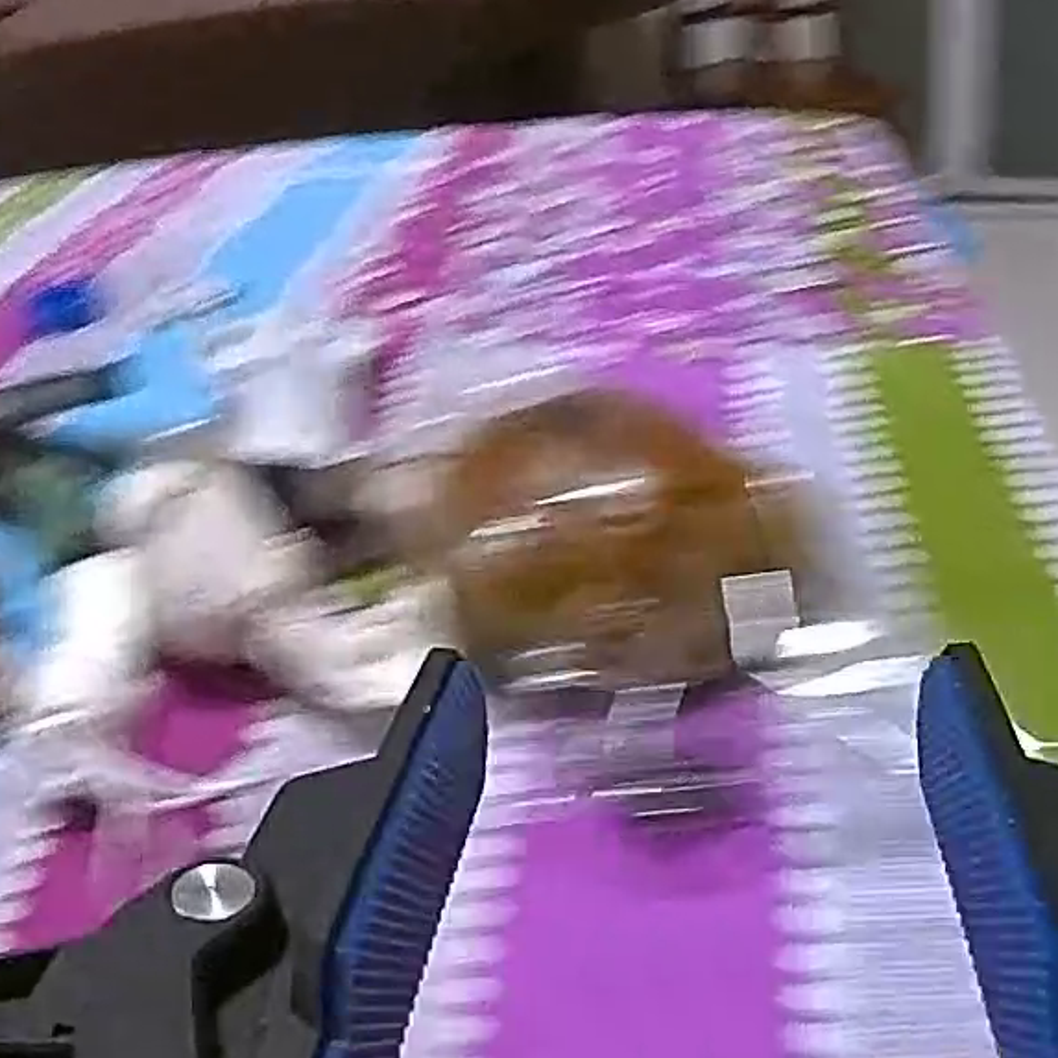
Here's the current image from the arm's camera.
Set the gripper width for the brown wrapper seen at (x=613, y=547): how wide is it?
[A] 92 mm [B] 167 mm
[A] 92 mm
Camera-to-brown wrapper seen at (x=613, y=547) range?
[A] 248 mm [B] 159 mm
[A] 248 mm
